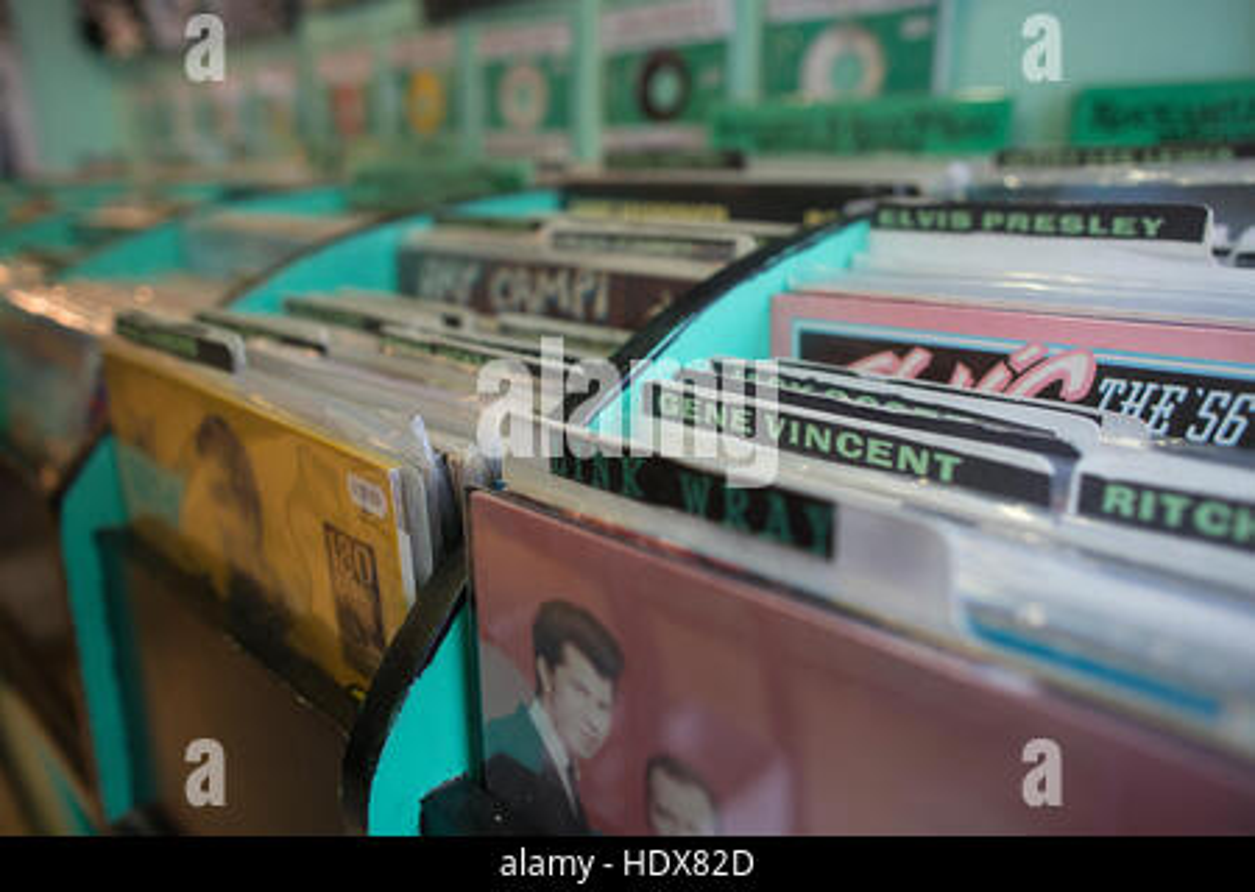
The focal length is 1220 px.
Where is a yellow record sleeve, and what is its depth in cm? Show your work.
Pixel: (263, 508)
Opposite edges: (107, 360), (394, 631)
Size in the image = sqrt((394 - 107)^2 + (631 - 360)^2) = 395 px
Actual size ≈ 29.0 cm
Depth = focal length * actual size / size in the image = 1220 * 29.0 / 395 = 89.6 cm
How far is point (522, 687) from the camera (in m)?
0.737
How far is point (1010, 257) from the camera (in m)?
0.856
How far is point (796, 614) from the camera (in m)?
0.607
